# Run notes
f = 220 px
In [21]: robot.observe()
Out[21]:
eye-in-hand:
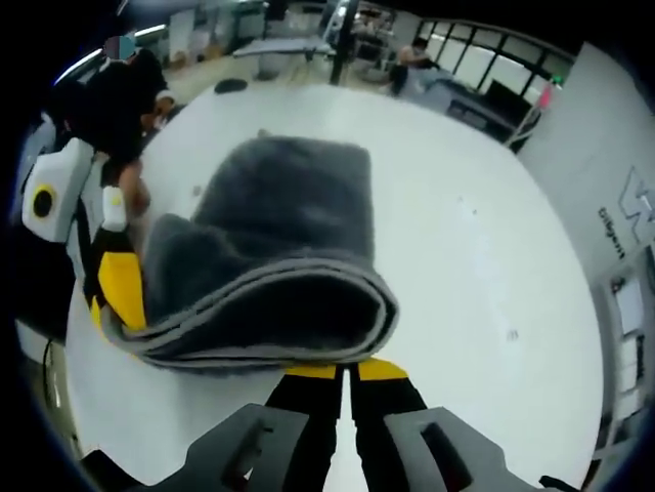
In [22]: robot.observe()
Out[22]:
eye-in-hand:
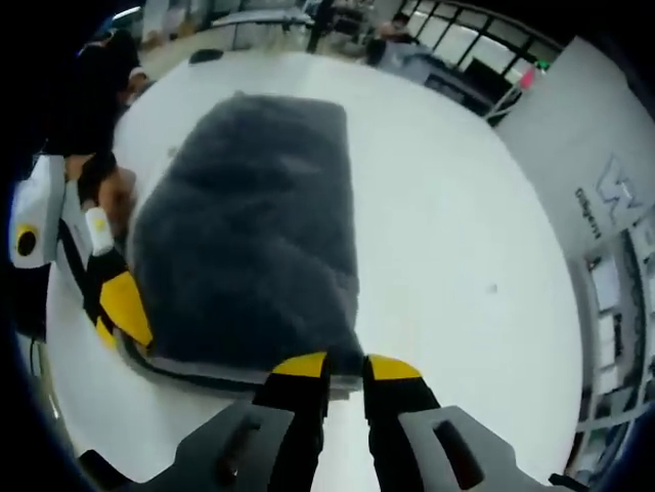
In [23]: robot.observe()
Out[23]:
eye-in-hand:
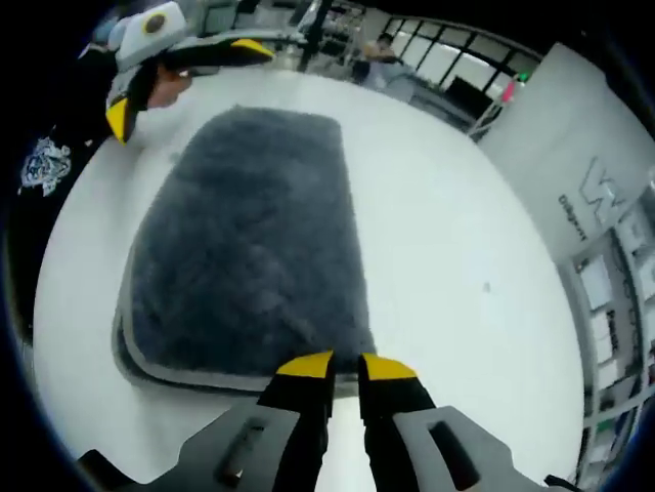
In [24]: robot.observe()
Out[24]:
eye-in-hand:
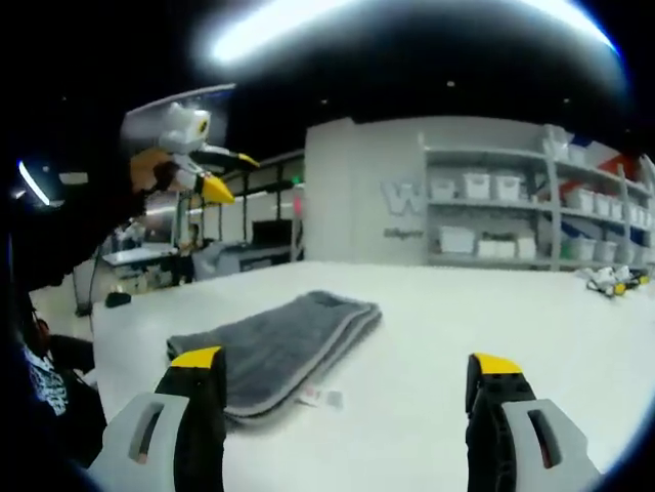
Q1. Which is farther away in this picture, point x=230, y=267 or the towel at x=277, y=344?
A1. point x=230, y=267

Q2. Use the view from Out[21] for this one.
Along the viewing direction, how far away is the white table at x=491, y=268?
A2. 254 mm

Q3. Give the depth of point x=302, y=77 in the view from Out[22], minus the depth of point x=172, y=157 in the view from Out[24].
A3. 100 mm

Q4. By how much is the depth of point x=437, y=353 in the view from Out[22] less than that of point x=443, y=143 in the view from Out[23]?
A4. 337 mm

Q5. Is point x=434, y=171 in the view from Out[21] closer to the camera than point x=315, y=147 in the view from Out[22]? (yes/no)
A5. no

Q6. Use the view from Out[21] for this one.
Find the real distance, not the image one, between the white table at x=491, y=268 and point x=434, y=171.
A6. 194 mm

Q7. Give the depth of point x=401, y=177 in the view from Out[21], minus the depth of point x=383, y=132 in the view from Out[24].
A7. -2393 mm

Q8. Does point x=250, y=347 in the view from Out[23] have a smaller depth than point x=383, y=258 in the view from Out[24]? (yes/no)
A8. yes

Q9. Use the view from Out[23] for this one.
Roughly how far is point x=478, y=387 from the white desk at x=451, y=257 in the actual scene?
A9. 166 mm

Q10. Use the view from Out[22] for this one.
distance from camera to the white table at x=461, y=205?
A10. 284 mm

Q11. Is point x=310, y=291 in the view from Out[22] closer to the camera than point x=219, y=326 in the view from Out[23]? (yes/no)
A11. no

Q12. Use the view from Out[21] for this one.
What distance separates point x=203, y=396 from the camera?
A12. 122 mm

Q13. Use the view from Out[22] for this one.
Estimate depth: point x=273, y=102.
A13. 222 mm

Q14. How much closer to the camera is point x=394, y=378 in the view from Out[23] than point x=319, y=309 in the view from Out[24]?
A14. 316 mm

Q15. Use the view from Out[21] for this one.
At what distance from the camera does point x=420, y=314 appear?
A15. 199 mm

